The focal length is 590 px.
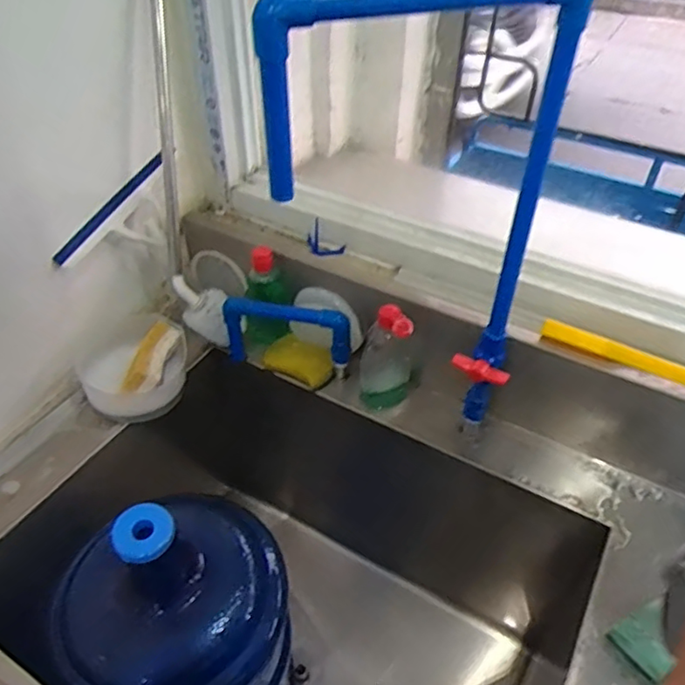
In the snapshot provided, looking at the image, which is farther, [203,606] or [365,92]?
[365,92]

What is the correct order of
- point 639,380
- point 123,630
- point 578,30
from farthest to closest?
point 639,380 → point 123,630 → point 578,30

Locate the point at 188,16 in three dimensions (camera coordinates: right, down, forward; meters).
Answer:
(-0.196, -0.416, 0.761)

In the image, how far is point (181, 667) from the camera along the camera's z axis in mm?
577

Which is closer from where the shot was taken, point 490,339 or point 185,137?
point 490,339

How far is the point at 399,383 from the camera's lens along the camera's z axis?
81.5cm

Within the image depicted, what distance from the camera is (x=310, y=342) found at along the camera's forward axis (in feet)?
2.773

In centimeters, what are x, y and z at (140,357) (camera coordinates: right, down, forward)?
(-26.9, 2.0, 78.4)

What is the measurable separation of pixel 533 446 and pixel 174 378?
1.630 feet

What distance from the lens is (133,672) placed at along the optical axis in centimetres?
58.1

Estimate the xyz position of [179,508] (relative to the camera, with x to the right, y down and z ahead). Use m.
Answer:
(-0.189, 0.192, 0.678)

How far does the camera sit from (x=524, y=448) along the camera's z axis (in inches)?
32.22

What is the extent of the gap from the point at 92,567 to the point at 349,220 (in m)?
0.550

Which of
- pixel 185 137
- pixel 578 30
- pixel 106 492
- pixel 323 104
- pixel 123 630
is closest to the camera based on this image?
pixel 578 30

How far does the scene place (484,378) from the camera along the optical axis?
2.208ft

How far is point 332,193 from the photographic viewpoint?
939 mm

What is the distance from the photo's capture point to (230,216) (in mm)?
948

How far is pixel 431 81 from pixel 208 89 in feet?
1.545

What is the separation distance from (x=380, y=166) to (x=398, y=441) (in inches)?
23.91

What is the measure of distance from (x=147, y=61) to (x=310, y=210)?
0.954 ft

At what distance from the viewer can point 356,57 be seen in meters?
1.024

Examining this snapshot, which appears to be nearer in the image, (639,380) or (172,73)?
(639,380)

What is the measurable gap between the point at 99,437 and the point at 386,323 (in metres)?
0.392
